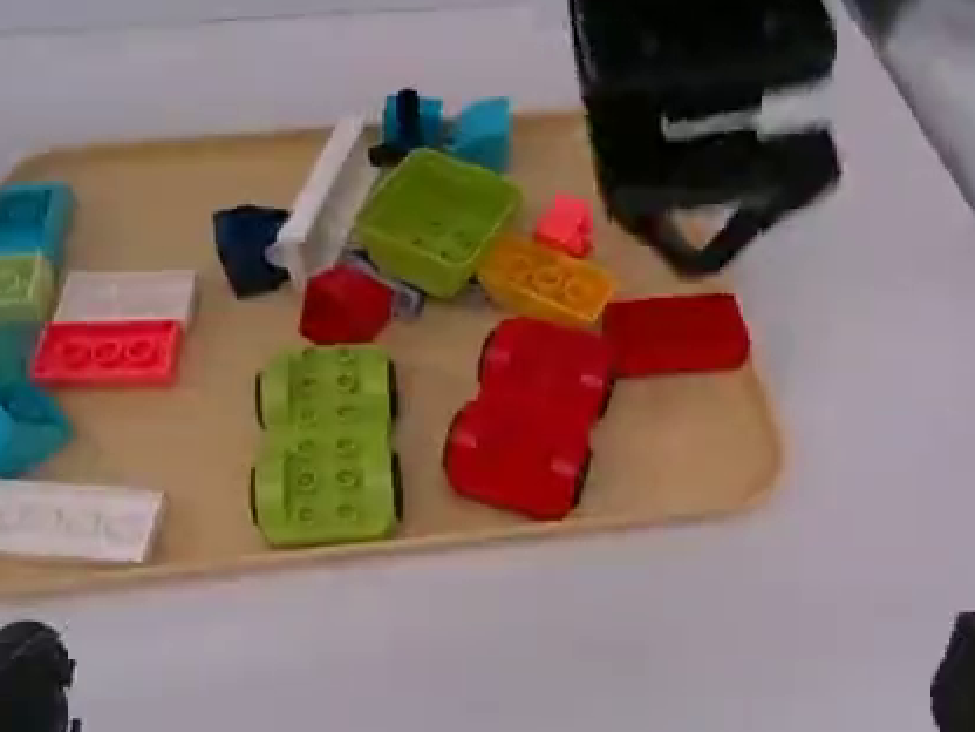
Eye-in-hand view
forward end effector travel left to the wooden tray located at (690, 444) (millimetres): 290
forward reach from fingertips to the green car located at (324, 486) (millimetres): 249
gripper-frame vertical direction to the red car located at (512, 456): down
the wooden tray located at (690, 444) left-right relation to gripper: right
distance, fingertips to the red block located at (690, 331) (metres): 0.36
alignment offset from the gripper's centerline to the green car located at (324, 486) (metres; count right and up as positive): -0.08, -0.15
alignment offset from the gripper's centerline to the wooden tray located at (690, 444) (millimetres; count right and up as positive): 85, -159
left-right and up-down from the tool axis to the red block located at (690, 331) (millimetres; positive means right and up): 87, -119
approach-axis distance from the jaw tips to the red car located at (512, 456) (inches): 10
